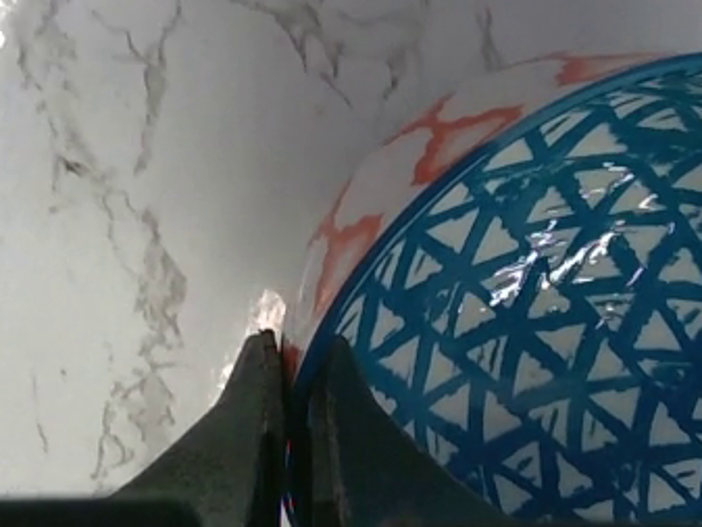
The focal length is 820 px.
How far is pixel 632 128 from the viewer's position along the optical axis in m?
0.163

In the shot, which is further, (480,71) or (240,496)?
(480,71)

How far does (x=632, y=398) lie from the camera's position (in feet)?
0.611

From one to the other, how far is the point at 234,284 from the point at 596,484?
0.303 feet

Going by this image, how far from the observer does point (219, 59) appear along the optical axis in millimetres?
162

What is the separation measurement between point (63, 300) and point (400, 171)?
91 mm

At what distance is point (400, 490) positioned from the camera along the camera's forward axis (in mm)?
80

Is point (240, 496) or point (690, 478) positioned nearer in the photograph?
point (240, 496)

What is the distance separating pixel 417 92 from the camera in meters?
0.174

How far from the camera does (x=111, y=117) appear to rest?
162 mm

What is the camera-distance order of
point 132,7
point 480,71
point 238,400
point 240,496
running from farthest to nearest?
point 480,71, point 132,7, point 238,400, point 240,496

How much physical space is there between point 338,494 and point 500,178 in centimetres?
10.6

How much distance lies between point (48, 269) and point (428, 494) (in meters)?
0.120

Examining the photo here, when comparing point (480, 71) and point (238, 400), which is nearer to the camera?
point (238, 400)

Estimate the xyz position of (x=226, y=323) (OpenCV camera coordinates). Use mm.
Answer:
(-29, 14, 188)

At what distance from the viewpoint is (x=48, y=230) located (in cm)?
16.9

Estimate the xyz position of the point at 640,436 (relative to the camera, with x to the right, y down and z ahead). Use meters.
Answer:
(0.064, 0.038, 0.185)

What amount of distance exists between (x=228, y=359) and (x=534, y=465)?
0.243 feet

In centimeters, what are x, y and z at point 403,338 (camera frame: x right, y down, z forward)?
(1.1, 1.6, 17.9)

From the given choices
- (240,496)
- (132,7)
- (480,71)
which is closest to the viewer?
(240,496)

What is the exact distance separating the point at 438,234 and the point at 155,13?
7.3cm

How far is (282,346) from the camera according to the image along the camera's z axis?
0.137m

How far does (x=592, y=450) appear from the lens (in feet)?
0.612
